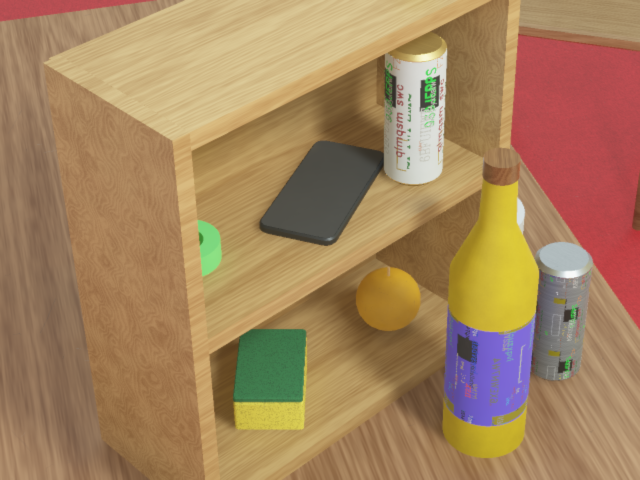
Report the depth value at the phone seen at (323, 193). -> Approximately 1.3 metres
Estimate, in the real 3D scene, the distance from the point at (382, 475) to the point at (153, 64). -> Approximately 0.4 metres
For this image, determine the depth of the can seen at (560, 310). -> Approximately 1.3 metres
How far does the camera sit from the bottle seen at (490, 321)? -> Approximately 1.2 metres
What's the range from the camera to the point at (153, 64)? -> Approximately 1.1 metres
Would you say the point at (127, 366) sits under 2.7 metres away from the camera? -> Yes
